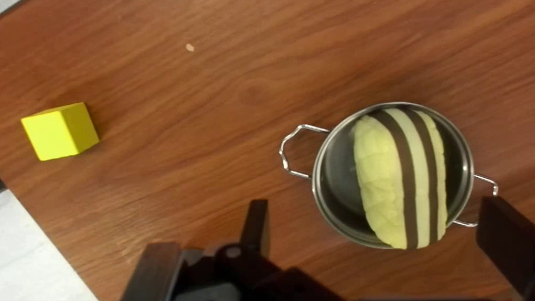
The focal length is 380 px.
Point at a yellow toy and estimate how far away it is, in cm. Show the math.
Position in the image: (60, 130)
Edges: (52, 108), (69, 155)
Apparent size = √((69 − 52)² + (155 − 108)²) = 50 px
Physical size ≈ 3.2 cm
Depth = focal length × physical size / apparent size = 380 × 3.2 / 50 = 24.3 cm
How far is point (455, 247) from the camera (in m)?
0.30
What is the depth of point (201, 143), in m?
0.28
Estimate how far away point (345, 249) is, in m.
0.30
